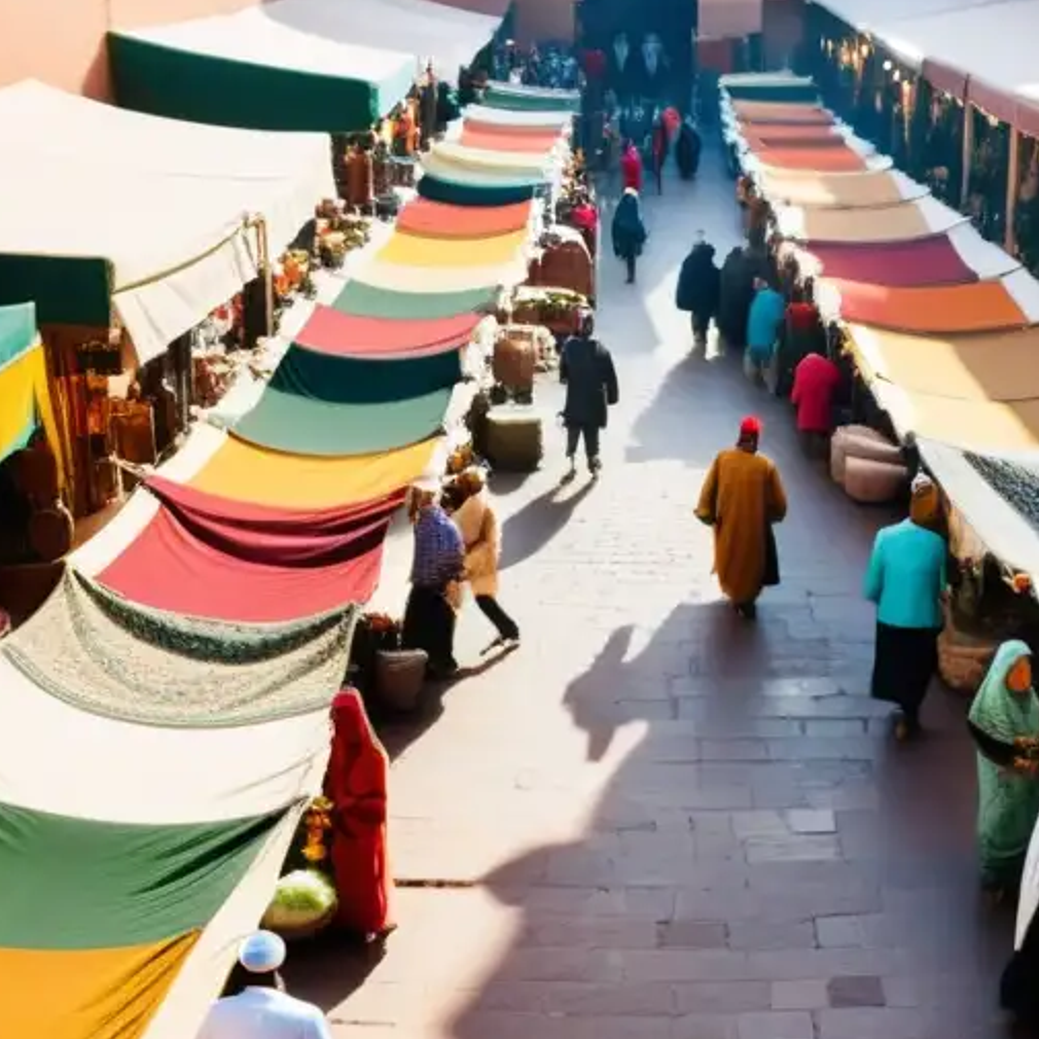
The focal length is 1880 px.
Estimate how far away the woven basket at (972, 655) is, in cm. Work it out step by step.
Endpoints: (986, 631), (958, 693)
Actual span ≈ 33.8 cm
Span in pixels = √((986 - 958)² + (693 - 631)²) = 68 px
Depth = focal length · actual span / span in pixels = 1880 · 33.8 / 68 = 934.5 cm
